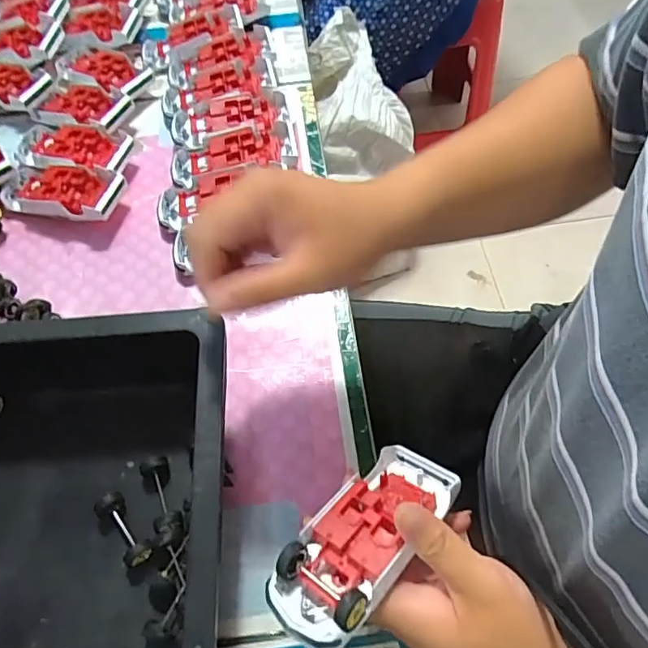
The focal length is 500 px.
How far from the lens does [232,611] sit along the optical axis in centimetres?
34.6

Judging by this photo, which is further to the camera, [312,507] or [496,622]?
[312,507]

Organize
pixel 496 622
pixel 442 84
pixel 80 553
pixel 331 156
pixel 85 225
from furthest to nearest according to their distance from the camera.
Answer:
pixel 442 84
pixel 331 156
pixel 85 225
pixel 80 553
pixel 496 622

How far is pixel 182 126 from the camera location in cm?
53.9

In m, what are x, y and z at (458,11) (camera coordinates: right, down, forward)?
(0.280, -0.650, 1.029)

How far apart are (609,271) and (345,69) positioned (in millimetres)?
883

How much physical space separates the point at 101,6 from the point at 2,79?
15.6 cm

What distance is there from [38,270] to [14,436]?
16.4cm

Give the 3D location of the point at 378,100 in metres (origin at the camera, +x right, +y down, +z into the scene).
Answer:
(0.106, -0.438, 0.970)

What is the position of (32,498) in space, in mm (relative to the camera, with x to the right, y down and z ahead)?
(-218, 130, 378)

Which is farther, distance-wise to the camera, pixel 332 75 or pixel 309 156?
pixel 332 75

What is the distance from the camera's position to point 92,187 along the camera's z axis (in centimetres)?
49.6

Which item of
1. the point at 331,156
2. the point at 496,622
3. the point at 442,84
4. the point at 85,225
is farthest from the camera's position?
the point at 442,84

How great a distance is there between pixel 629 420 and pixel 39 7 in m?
0.769

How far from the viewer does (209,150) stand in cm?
51.7

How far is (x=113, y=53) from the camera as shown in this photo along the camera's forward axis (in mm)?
573

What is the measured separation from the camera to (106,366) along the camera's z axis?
42.7cm

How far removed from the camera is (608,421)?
0.889 feet

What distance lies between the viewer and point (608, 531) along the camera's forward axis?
276 mm

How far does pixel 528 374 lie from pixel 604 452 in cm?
11.5

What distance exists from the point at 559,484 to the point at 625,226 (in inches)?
6.33

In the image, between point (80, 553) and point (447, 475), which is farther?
point (80, 553)

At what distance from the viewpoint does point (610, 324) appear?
26.1 cm
